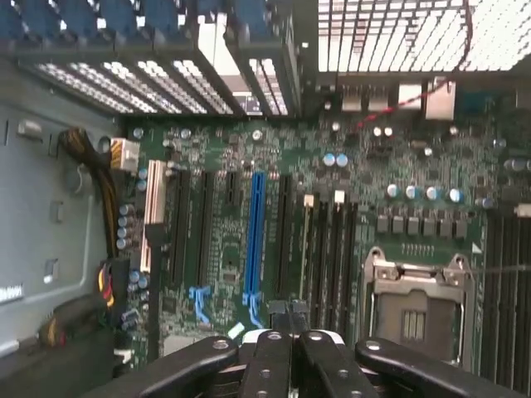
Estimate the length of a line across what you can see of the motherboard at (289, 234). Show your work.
Physical size ~ 27.2 cm
Edge pixels: (119, 232), (487, 237)
Size in the image = sqrt((487 - 119)**2 + (237 - 232)**2) = 368 px
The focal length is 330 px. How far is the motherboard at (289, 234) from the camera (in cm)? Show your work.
Depth = focal length * physical size / size in the image = 330 * 27.2 / 368 = 24.4 cm
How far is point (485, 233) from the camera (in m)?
0.222
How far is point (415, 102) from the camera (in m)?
0.208
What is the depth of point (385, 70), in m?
0.203
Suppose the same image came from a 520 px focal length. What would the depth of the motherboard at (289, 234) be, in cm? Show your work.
Depth = focal length * physical size / size in the image = 520 * 27.2 / 368 = 38.4 cm
